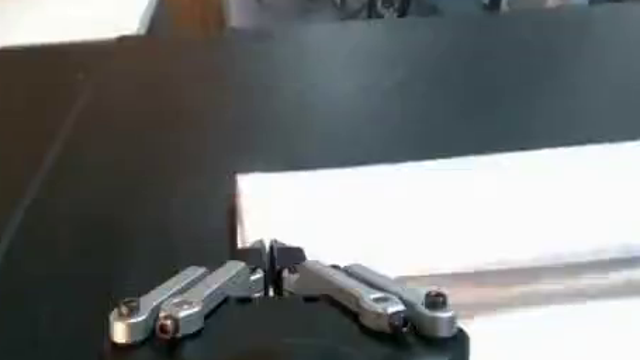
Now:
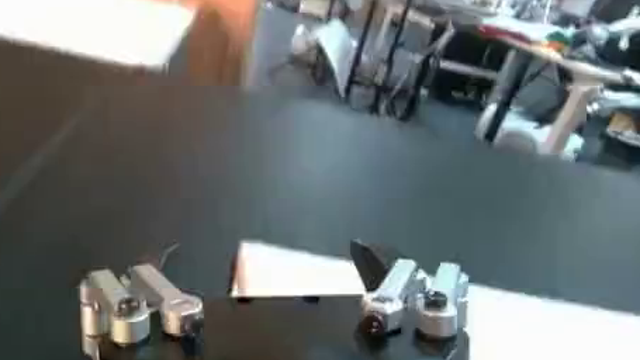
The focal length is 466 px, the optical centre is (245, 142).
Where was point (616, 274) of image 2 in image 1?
[602, 107]
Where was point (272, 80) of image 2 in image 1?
[261, 7]
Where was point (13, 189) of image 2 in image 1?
[39, 182]
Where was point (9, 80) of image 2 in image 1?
[7, 88]
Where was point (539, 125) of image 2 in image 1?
out of view
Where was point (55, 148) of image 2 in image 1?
[65, 137]
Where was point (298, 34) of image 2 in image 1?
out of view
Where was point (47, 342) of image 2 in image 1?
[101, 295]
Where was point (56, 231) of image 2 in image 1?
[86, 207]
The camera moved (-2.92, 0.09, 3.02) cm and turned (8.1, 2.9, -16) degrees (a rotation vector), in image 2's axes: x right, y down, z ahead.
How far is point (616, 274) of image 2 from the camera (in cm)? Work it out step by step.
In image 1: (602, 107)
Lens distortion: small
Corrected for the turn = (602, 107) rotated by (-8.1, -2.9, 16) degrees = (558, 267)
Disparity in x = 558 - 616 = -58 px
Pixels from centre = 558 - 245 = 313 px
Depth = (focal length * move right - pixels from centre * move ahead) / disparity = (466 * (-2.92) - 313 * 3.02) / (-58) = (-1360.72 - 945.26) / (-58) = -2305.98 / (-58) = 39.8 cm
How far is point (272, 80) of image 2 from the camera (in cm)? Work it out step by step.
In image 1: (261, 7)
Lens distortion: small
Corrected for the turn = (261, 7) rotated by (-8.1, -2.9, 16) degrees = (264, 81)
Disparity in x = 264 - 272 = -8 px, too small to triangulate
Estimated depth ≈ 335.5 cm
